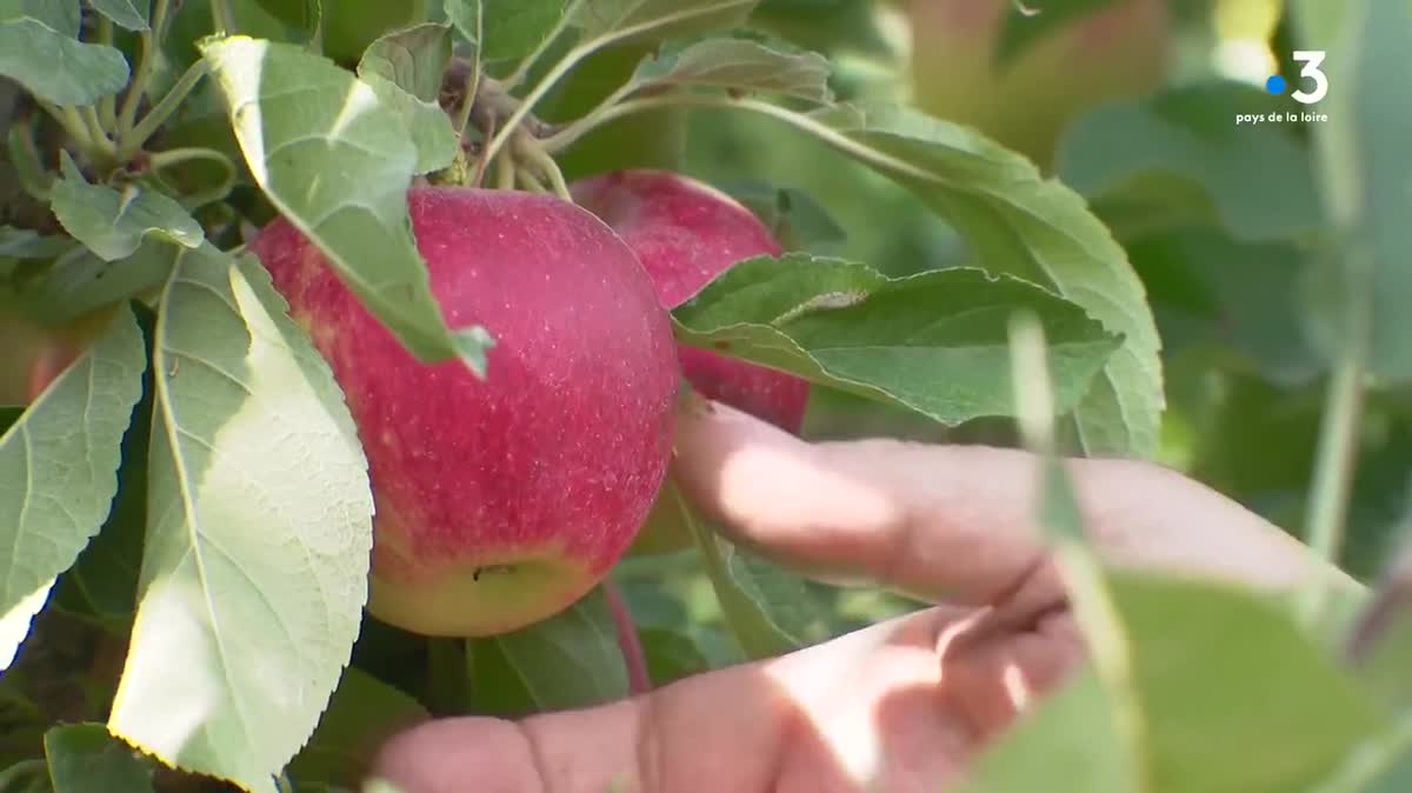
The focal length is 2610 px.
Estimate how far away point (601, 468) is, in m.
0.414
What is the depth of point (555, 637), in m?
0.480
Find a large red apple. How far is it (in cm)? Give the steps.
Pixel: (508, 432)
Edge pixels: (487, 191), (513, 627)
Apparent span = √((513 - 487)² + (627 - 191)²) = 437 px
Real span ≈ 6.9 cm
Distance from the camera = focal length · real span / apparent span = 2610 · 6.9 / 437 = 41.2 cm
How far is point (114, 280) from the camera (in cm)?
42.7
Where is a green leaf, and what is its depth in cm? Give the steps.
Pixel: (892, 333)
Edge pixels: (677, 308), (1104, 359)
Apparent span = √((1104 - 677)² + (359 - 308)²) = 430 px
Real span ≈ 7.1 cm
Distance from the camera = focal length · real span / apparent span = 2610 · 7.1 / 430 = 43.1 cm
